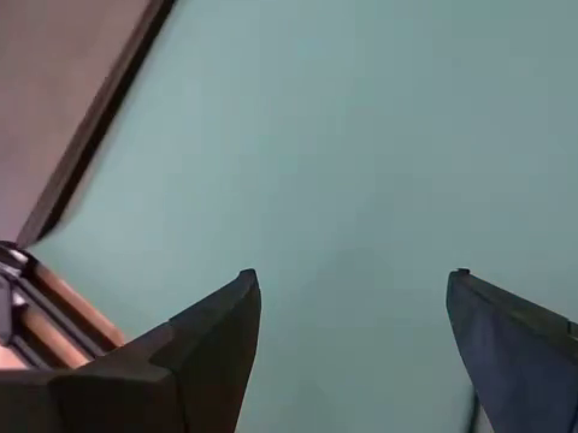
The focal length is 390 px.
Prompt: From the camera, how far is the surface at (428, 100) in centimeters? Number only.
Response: 34.3

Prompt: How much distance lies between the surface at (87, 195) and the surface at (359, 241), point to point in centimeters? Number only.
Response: 32.9

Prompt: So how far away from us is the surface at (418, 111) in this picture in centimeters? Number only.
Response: 34.5

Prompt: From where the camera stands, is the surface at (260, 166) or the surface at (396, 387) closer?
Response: surface at (396, 387)

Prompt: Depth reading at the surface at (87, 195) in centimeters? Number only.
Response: 47.6

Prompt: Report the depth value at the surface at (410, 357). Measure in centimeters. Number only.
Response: 31.7

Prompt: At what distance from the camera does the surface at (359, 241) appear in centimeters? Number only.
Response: 34.7

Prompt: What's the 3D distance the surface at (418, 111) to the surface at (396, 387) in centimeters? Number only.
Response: 24.2

